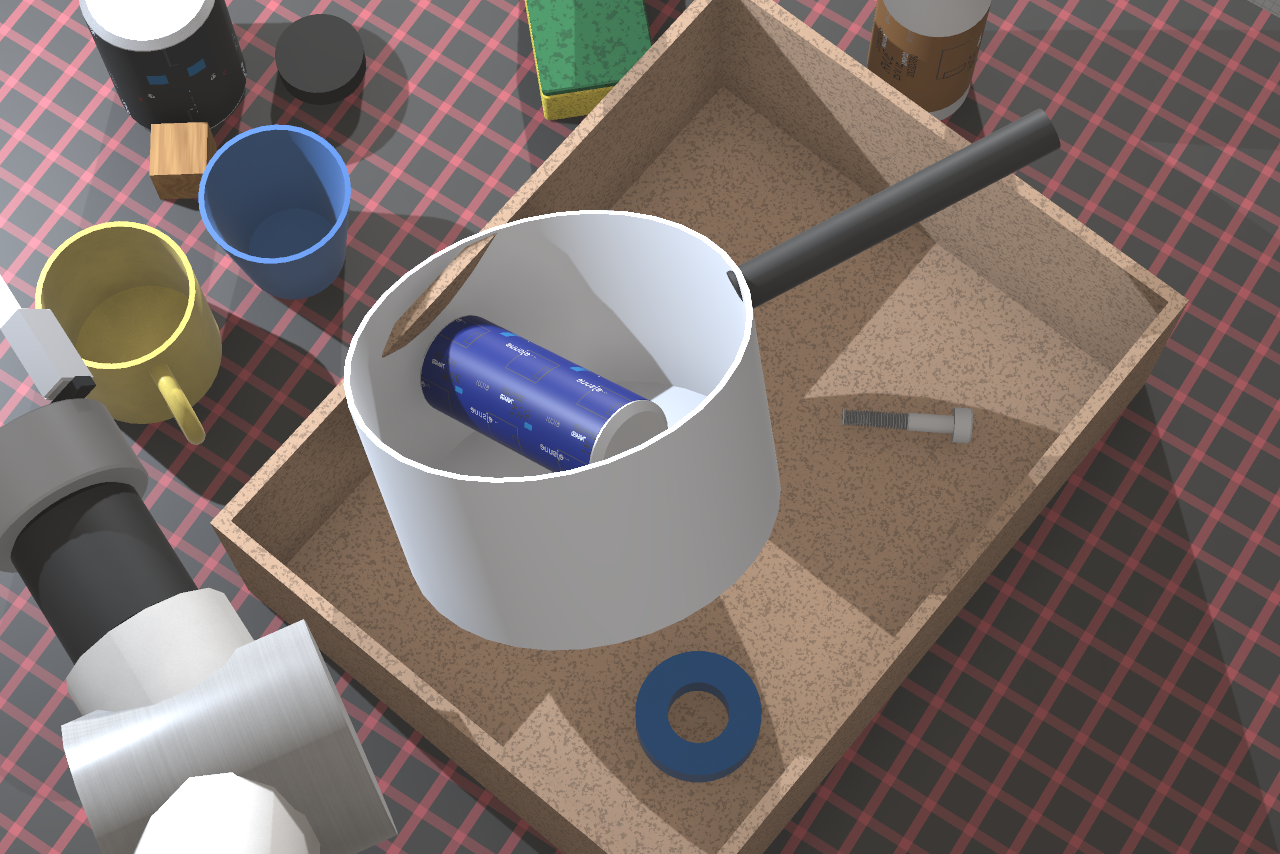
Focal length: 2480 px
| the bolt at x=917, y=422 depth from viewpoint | 1.34 m |
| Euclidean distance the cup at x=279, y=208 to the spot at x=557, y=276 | 0.20 m |
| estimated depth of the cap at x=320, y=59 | 1.42 m |
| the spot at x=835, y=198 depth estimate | 1.40 m |
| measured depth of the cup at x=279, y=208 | 1.39 m |
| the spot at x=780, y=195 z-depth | 1.40 m |
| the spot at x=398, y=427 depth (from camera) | 1.26 m |
